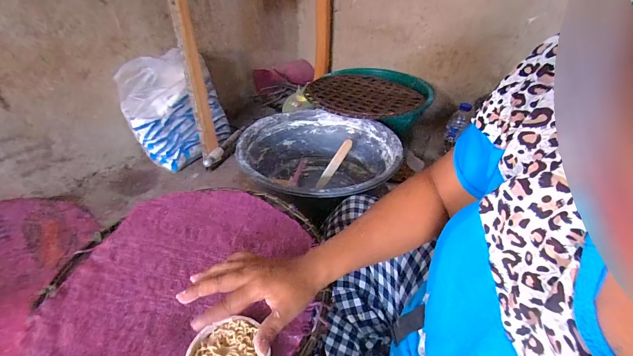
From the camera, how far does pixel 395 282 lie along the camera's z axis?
18.47 inches

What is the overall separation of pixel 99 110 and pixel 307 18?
1020mm

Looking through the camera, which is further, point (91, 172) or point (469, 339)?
point (91, 172)

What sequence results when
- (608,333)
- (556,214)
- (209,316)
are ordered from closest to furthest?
1. (608,333)
2. (556,214)
3. (209,316)

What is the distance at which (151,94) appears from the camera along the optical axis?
0.827 metres

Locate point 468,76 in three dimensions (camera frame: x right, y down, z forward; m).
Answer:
(0.559, -0.373, 1.097)

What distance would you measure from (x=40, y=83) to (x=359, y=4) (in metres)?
1.062

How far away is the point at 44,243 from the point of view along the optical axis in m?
0.694

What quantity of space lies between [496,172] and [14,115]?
0.953m

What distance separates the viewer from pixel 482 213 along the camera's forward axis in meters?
0.244

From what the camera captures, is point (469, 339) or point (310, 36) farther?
point (310, 36)

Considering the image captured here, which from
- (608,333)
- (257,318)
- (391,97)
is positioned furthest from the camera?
(391,97)

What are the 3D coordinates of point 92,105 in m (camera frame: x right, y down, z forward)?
(-0.599, -0.194, 0.800)

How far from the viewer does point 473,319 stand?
237 mm

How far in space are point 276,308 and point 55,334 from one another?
24.8 centimetres

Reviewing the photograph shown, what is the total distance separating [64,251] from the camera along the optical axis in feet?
2.227

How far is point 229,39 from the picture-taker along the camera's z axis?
1157 millimetres

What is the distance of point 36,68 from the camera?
27.00 inches

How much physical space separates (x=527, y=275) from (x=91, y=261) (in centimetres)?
49.5

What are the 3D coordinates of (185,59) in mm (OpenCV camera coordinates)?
(-337, -307, 770)

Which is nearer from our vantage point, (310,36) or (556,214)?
(556,214)

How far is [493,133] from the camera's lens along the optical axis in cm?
25.7

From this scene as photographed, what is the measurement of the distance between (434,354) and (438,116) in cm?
110.0
